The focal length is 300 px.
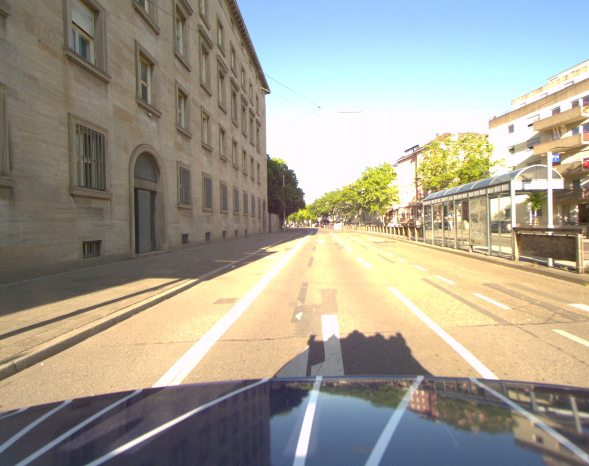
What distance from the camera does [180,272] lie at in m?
10.4

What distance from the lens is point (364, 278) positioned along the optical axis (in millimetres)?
8509

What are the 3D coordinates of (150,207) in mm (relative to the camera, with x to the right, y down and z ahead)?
(-6581, -1188, 14525)

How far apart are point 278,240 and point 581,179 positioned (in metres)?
32.2

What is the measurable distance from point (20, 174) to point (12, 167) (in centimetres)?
24

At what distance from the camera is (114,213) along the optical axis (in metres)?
11.4

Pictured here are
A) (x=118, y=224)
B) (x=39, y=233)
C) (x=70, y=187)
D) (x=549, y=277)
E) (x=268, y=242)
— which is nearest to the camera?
(x=549, y=277)

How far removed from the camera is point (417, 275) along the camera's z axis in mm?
8568

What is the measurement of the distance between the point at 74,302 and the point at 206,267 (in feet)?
16.1

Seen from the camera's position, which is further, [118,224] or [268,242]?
[268,242]

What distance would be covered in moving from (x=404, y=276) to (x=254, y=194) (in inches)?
1048

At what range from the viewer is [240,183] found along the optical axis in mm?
27954

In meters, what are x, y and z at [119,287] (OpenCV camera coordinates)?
(-4.41, 1.38, 8.11)

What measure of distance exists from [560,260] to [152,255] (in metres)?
14.3

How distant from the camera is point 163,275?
9.72 m

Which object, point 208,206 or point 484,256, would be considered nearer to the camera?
point 484,256

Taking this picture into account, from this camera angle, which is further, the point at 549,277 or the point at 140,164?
the point at 140,164

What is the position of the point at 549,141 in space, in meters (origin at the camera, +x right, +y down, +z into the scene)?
(29.51, -10.50, 31.85)

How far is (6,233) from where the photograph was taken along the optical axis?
7719 mm

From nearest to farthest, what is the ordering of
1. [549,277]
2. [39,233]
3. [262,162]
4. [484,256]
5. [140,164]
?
[549,277], [39,233], [484,256], [140,164], [262,162]

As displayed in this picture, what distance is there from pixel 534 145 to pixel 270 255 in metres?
37.2

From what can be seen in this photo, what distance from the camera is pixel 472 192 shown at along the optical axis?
1137cm

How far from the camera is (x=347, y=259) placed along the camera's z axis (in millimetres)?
12951
